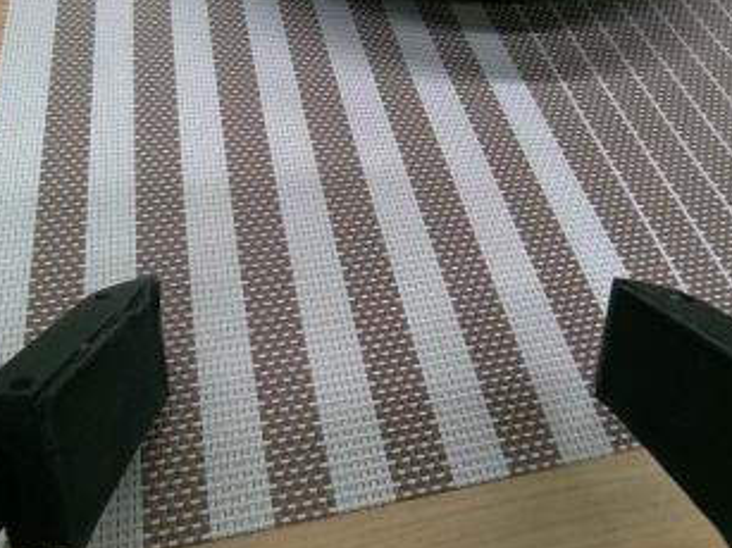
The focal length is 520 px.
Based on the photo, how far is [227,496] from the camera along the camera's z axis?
0.092 m

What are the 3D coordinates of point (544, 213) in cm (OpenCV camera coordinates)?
(4.5, -1.5, 13.4)

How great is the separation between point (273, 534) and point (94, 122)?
0.362 ft

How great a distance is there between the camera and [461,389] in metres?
0.108

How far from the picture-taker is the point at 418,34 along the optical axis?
6.47 inches

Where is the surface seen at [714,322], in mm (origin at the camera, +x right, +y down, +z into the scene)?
(48, 7, 74)

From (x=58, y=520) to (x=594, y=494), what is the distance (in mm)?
91

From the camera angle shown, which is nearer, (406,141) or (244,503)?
(244,503)

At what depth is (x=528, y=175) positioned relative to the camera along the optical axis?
140mm

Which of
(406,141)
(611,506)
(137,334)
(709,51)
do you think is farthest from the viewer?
(709,51)

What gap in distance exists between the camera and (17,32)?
0.476 feet

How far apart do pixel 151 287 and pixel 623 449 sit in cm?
9.5

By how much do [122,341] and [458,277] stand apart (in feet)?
0.246

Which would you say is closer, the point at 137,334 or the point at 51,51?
the point at 137,334

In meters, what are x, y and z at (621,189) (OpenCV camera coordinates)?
(0.067, -0.022, 0.141)

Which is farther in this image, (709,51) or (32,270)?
(709,51)

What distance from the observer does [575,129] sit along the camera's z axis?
15.1cm

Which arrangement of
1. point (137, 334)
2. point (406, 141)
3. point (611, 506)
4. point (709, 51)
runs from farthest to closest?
point (709, 51) > point (406, 141) > point (611, 506) > point (137, 334)

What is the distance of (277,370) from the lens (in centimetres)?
10.5

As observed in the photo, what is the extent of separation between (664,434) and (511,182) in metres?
0.077

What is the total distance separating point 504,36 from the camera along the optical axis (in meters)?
0.169

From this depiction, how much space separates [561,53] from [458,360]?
0.372 ft

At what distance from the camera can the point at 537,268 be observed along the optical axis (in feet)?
0.410
